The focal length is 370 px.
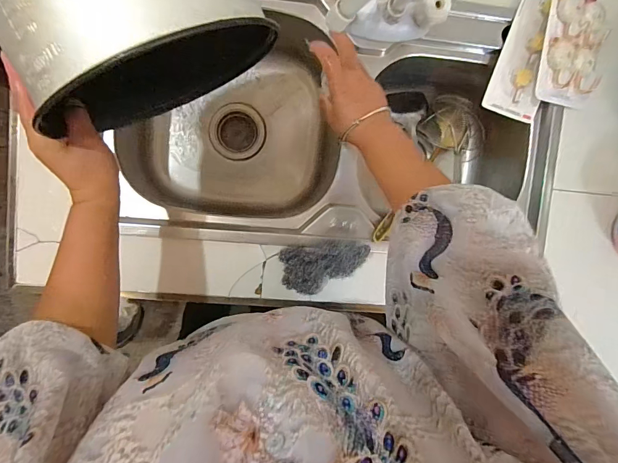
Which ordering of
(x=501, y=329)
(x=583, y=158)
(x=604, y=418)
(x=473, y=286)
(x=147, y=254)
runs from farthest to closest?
(x=583, y=158)
(x=147, y=254)
(x=473, y=286)
(x=501, y=329)
(x=604, y=418)

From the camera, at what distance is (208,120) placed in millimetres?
720

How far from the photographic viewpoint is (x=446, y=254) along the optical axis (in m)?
0.36

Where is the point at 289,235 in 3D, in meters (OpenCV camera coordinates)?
(-0.032, 0.006, 0.590)

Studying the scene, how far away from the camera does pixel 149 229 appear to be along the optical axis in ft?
1.79

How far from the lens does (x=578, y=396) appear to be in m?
0.23

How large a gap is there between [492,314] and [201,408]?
23.2cm

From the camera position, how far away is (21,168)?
20.29 inches

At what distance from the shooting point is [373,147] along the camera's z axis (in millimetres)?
456

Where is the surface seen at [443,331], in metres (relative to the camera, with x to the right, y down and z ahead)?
(0.101, 0.076, 0.287)

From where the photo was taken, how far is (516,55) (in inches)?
23.74

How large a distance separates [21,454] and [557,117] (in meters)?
0.77

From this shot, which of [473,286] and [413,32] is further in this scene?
[413,32]

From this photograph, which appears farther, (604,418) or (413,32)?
(413,32)

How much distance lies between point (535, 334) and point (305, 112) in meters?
0.58

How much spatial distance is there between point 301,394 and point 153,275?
395mm

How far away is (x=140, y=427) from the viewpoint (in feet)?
0.78

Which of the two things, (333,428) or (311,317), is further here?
(311,317)

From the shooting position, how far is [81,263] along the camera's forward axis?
0.35m

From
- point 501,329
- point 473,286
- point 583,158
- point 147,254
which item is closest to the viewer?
point 501,329

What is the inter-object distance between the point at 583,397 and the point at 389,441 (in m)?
0.12

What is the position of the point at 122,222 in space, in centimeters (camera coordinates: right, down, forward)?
(-27.3, -1.3, 52.5)

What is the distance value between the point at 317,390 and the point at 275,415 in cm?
3.2
